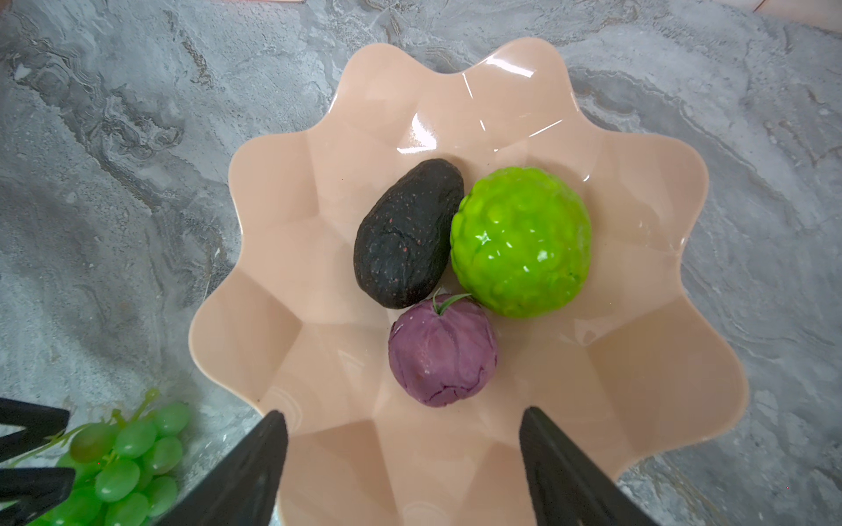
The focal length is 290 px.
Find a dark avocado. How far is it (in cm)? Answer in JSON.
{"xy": [401, 245], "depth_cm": 16.1}
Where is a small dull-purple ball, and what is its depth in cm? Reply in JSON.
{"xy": [442, 349], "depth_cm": 14.0}
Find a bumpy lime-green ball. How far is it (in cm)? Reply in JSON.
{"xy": [522, 222], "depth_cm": 13.1}
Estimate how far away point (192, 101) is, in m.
0.277
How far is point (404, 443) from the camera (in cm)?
15.1
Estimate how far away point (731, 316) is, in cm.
18.3
